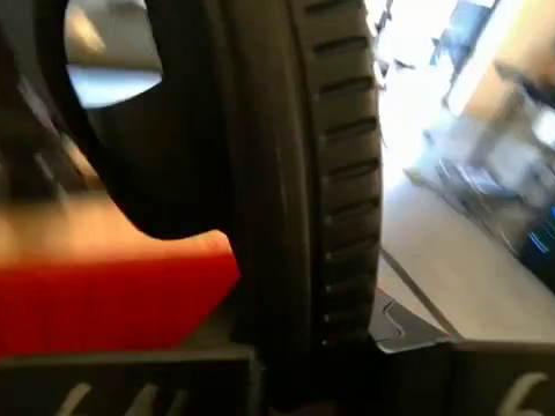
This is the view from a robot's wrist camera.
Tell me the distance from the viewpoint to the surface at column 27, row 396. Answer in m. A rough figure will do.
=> around 0.03 m
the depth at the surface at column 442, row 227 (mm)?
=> around 2749 mm
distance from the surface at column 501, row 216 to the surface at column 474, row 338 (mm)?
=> around 1395 mm
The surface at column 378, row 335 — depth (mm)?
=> around 64 mm
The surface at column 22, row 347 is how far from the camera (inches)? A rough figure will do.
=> around 12 in
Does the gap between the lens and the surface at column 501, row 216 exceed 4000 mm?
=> no
